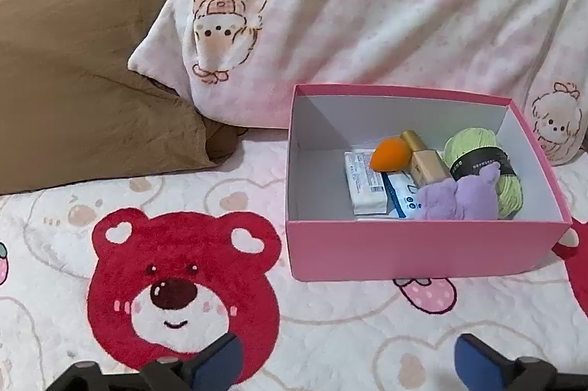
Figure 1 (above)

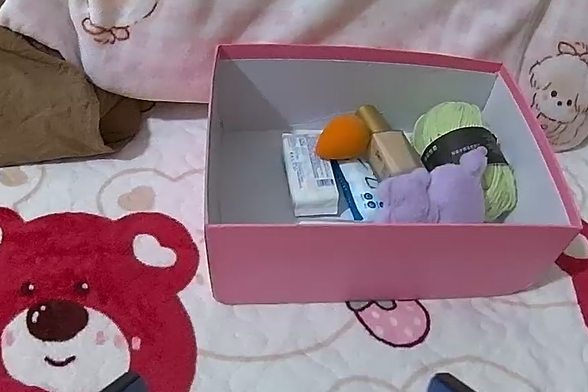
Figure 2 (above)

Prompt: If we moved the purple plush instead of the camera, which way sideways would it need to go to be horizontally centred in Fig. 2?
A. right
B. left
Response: B

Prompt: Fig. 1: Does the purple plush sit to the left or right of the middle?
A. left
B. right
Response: B

